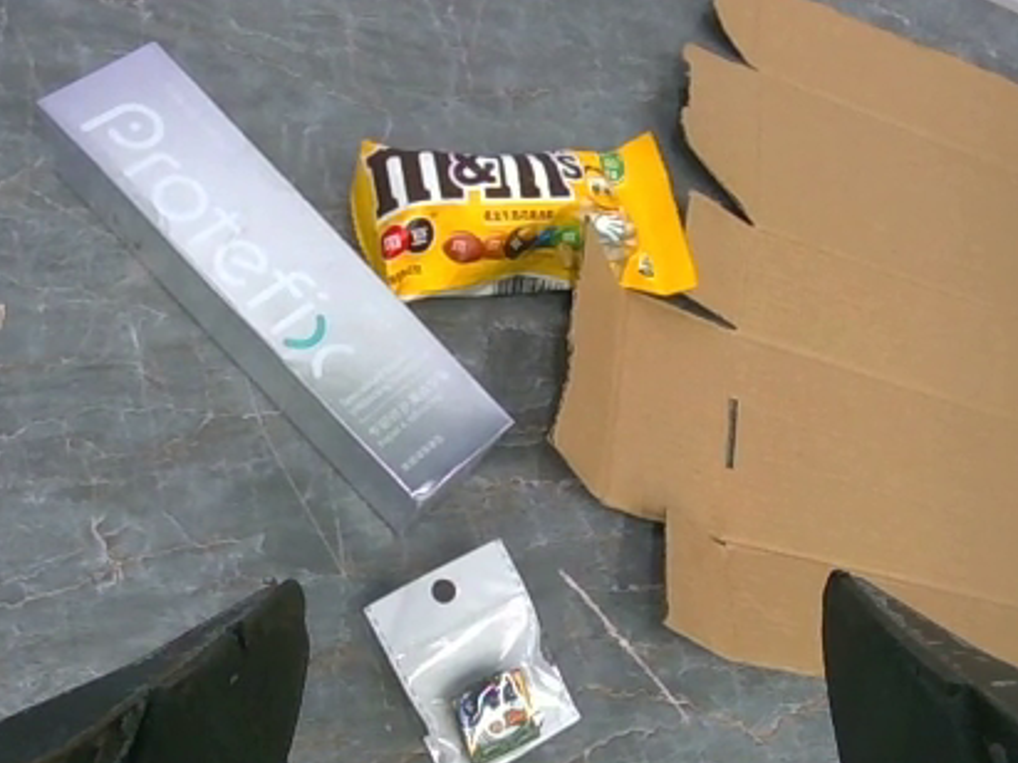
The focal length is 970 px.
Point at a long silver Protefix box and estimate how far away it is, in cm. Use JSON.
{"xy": [149, 154], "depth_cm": 29.6}
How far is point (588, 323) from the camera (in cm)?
36.6
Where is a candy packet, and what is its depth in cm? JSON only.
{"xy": [452, 224], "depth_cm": 33.2}
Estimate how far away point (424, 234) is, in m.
0.330
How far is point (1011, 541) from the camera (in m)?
0.417
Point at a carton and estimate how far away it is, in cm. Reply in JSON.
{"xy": [870, 402], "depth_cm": 41.3}
